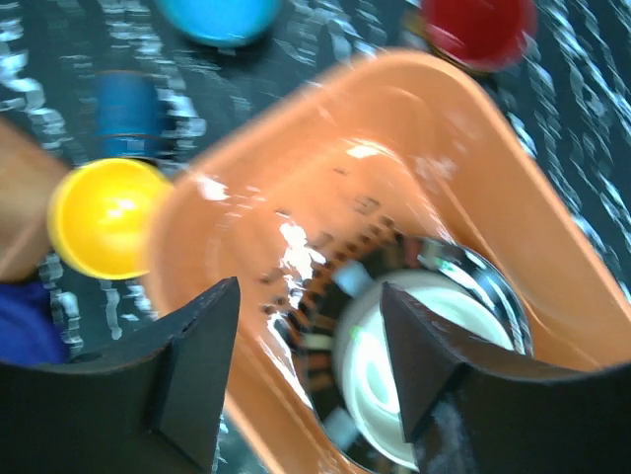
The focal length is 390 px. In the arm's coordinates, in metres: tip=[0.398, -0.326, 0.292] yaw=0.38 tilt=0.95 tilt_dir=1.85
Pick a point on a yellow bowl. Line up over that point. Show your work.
Yellow bowl: pixel (102, 207)
Going straight down, the gripper lands at: (281, 278)
Error right in the image ≈ -0.177 m
Error up in the image ≈ 0.067 m
Image right, in the arm's axes = (cos(yaw), sin(yaw)) = (cos(0.38), sin(0.38)) = (0.929, 0.371)
Image up, in the arm's axes = (-sin(yaw), cos(yaw)) = (-0.371, 0.929)
Move = error right * image right + error up * image up = -0.177 * (0.929, 0.371) + 0.067 * (-0.371, 0.929) = (-0.189, -0.003) m
Goal = tip + move = (0.398, -0.326) + (-0.189, -0.003) = (0.209, -0.329) m
Length of the move = sqrt((-0.189)^2 + (-0.003)^2) = 0.189 m
Lined up already (within 0.02 m)? 0.189 >= 0.02, so no
